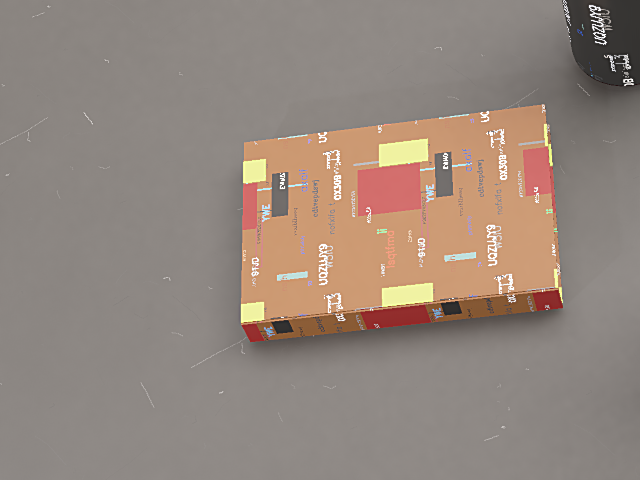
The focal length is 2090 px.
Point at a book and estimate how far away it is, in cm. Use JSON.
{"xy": [399, 225], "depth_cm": 117.9}
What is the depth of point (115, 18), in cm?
133.1
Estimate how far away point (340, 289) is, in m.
1.166
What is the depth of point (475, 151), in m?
1.194
